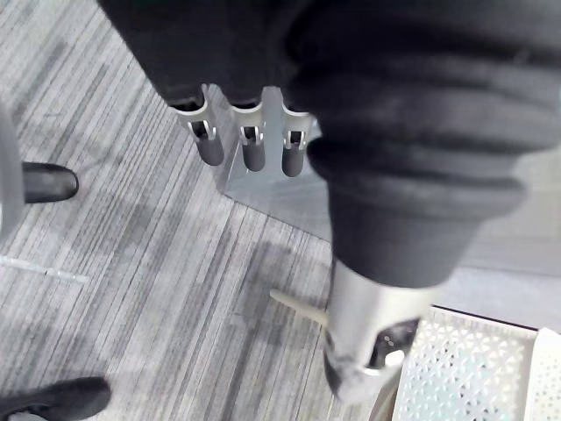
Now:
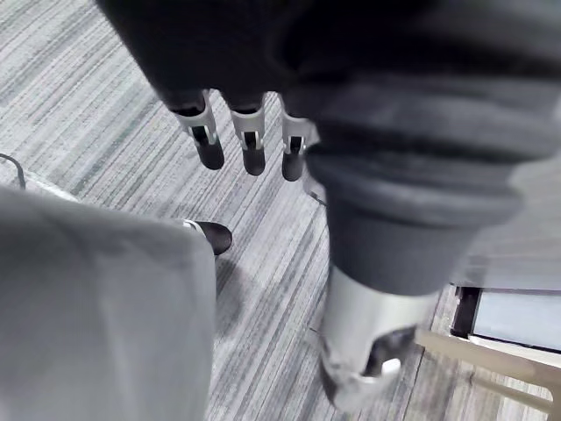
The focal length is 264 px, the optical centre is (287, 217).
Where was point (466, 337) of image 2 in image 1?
hidden
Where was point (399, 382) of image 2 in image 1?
[309, 334]
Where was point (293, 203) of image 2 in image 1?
[207, 206]
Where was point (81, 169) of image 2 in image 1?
out of view
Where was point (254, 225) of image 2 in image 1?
[170, 235]
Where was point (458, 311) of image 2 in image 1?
hidden
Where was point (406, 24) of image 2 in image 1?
on the gripper
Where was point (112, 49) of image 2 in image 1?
out of view
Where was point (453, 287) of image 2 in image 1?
hidden
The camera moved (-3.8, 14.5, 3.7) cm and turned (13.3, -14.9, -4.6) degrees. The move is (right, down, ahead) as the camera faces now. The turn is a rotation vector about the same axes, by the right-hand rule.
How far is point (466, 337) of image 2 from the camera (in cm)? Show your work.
In image 1: hidden, so can't triangulate
Depth: about 65.9 cm
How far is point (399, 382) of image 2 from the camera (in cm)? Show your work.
In image 1: (309, 334)
Lens distortion: small
Without the rotation = (309, 334) rotated by (-13.3, 14.9, 4.6) degrees = (376, 433)
Parallax in y = 433 - 382 = 51 px
Pixels from centre = 433 - 217 = 216 px
Depth = (focal length * move down - pixels from centre * move ahead) / parallax = (264 * 14.5 - 216 * 3.7) / 51 = (3828 - 799.2) / 51 = 3028.8 / 51 = 59.4 cm
